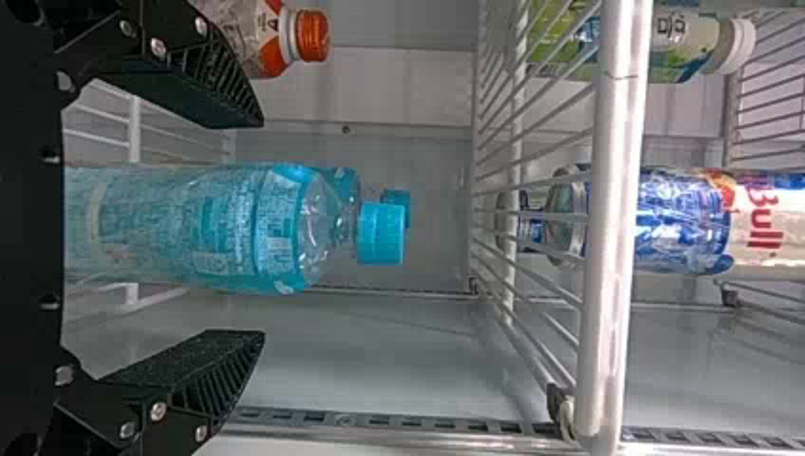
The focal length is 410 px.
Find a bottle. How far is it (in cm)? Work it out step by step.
Position in the image: (232, 228)
Opposite edges: (234, 166), (234, 289)
Size in pixels = 289 - 166 = 123 px
Real size ≈ 5.7 cm
Distance = focal length · real size / size in pixels = 410 · 5.7 / 123 = 19.0 cm
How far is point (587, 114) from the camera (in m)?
0.457
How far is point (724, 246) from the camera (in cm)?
17.6
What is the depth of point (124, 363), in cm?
23.3
